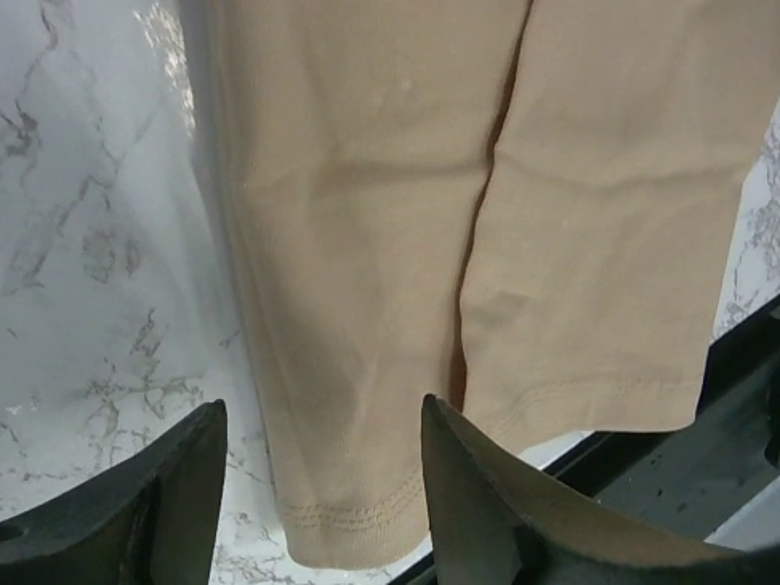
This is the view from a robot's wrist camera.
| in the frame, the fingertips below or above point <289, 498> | above |
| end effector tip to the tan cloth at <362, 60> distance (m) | 0.084 |
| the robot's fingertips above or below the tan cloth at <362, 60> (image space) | below |
